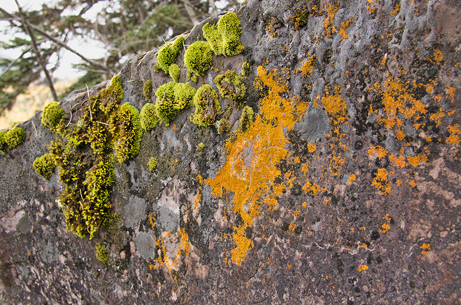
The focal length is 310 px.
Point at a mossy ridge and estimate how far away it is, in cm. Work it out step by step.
Pixel: (97, 159)
Edges: (73, 232), (117, 75)
Size in pixels = √((117 − 73)² + (232 − 75)²) = 163 px
True size ≈ 19.1 cm
Distance from the camera = focal length × true size / size in pixels = 310 × 19.1 / 163 = 36.3 cm
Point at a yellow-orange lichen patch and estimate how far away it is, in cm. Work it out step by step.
Pixel: (257, 158)
Edges: (233, 261), (282, 73)
Size in pixels = √((282 − 233)² + (261 − 73)²) = 194 px
True size ≈ 18.0 cm
Distance from the camera = focal length × true size / size in pixels = 310 × 18.0 / 194 = 28.8 cm
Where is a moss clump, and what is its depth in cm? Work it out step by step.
Pixel: (127, 132)
Edges: (125, 160), (128, 104)
Size in pixels = √((128 − 125)² + (160 − 104)²) = 56 px
True size ≈ 6.3 cm
Distance from the camera = focal length × true size / size in pixels = 310 × 6.3 / 56 = 34.9 cm
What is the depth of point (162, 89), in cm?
32.8
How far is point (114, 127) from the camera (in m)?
0.346
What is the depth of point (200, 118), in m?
0.303
